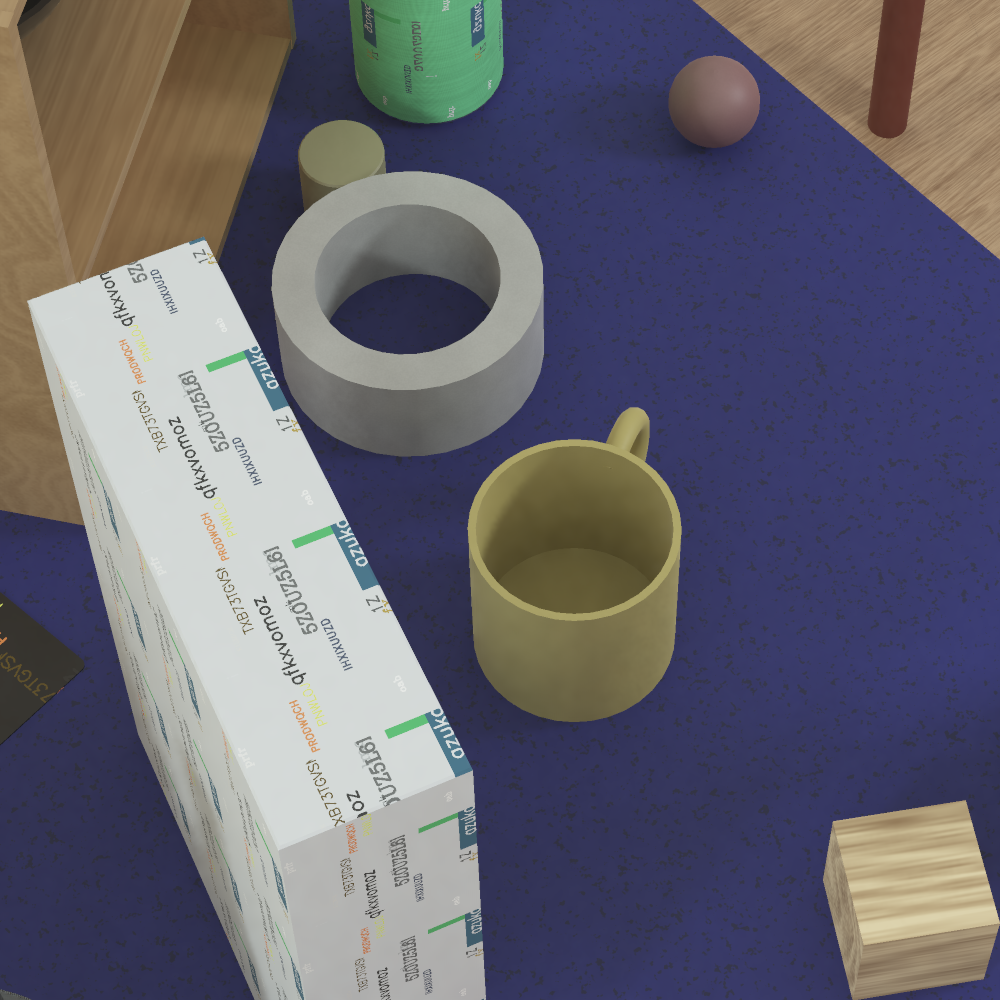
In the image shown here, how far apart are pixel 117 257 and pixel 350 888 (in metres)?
0.487

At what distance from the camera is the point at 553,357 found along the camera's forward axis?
4.126ft

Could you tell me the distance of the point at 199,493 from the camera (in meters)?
0.885

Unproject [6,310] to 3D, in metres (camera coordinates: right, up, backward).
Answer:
(-0.180, 0.069, -1.096)

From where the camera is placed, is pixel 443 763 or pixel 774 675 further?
pixel 774 675

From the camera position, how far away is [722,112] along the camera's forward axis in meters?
1.286

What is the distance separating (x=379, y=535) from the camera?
1.212m

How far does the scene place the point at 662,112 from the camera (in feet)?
4.355

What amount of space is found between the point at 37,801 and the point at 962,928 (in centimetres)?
35.4

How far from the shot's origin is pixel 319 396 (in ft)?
4.000

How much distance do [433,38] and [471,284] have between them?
0.106 metres

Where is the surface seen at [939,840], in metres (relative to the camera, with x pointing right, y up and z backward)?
(0.158, -0.123, -1.080)

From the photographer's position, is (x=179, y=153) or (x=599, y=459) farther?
(x=179, y=153)

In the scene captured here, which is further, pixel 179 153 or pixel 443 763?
pixel 179 153

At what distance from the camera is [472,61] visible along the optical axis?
129.6cm

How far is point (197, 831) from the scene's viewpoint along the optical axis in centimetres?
106.5

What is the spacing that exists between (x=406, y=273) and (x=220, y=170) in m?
0.097
